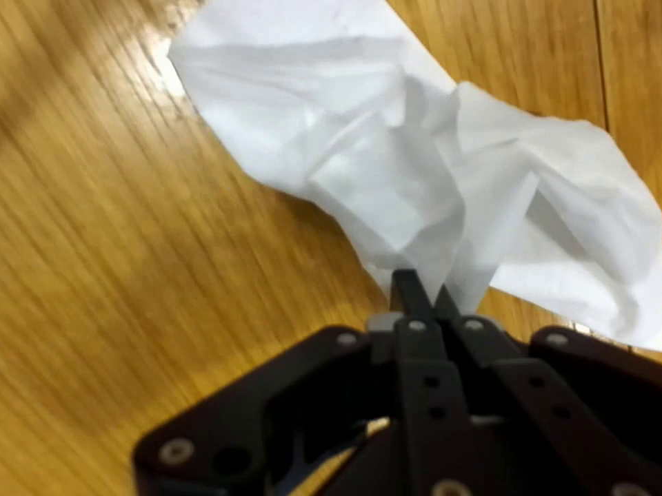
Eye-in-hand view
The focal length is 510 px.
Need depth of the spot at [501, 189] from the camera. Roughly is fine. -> Roughly 16cm
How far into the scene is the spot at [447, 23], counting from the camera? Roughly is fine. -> Roughly 16cm
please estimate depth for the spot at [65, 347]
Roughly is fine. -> Roughly 20cm
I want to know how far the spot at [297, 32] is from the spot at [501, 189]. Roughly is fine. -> Roughly 8cm
